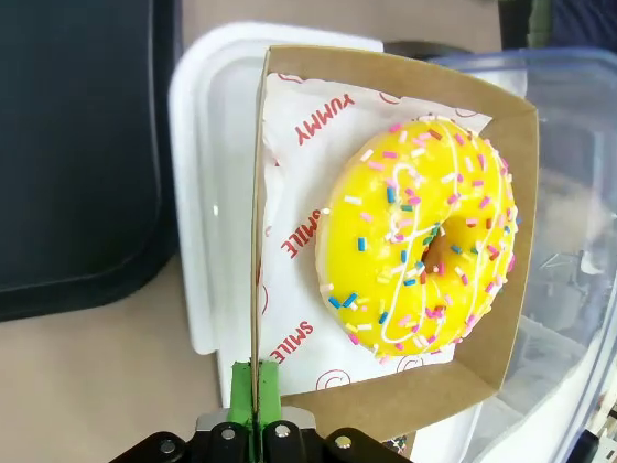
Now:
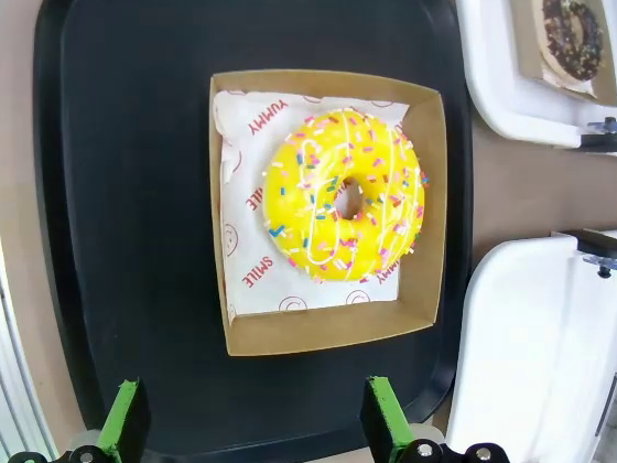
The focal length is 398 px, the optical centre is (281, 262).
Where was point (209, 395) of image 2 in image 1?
out of view
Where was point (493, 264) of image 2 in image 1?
[219, 49]
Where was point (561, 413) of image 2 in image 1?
hidden
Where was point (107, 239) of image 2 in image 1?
out of view
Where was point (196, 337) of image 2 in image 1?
out of view
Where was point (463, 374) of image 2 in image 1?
[187, 206]
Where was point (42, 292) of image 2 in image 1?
out of view
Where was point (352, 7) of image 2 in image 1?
out of view
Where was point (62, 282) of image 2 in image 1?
out of view
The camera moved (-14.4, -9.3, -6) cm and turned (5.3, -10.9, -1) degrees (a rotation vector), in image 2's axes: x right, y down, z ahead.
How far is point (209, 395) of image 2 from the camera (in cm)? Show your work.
Same point in image 1: out of view, so can't triangulate
Depth by eye: about 24.5 cm
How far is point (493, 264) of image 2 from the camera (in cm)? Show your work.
Same point in image 1: (219, 49)
Lens distortion: too large to triangulate
Depth by eye: about 25.4 cm
